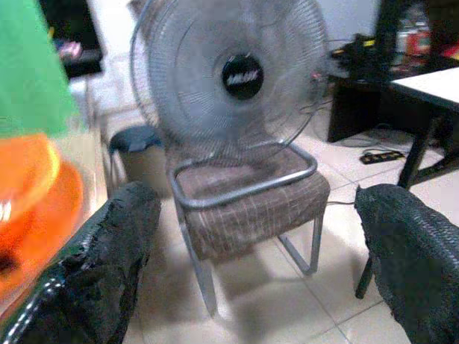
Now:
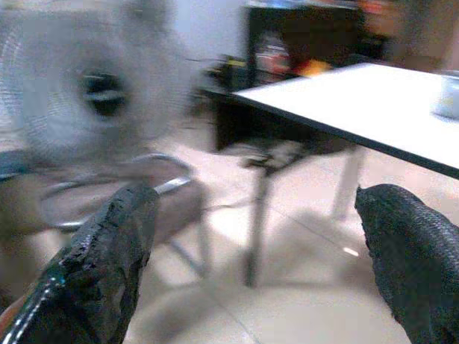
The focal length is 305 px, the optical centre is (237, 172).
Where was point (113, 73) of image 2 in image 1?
[251, 53]
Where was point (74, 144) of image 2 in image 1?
[203, 125]
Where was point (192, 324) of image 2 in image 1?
[294, 324]
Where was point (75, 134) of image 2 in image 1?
[206, 115]
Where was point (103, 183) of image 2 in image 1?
[223, 166]
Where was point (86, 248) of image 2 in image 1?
on the gripper
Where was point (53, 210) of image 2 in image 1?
[177, 186]
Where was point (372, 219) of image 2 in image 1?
on the gripper
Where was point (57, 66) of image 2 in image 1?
[199, 45]
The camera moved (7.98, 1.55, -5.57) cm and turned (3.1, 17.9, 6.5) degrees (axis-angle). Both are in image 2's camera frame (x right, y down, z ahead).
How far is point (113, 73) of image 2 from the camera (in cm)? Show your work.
In image 1: (251, 53)
Lens distortion: small
Without the rotation = (251, 53) rotated by (-3.1, -17.9, -6.5) degrees = (141, 72)
Parallax in x = 141 - 113 = 28 px
Pixels from centre = 141 - 237 = -96 px
Depth = (focal length · move right - pixels from centre · move ahead) / parallax = (305 · 7.98 - (-96) · (-5.57)) / 28 = (2433.9 - 534.72) / 28 = 1899.18 / 28 = 67.8 cm
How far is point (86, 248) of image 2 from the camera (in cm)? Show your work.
In image 1: it moves with the camera, so can't triangulate
Estimated depth ≈ 6.5 cm
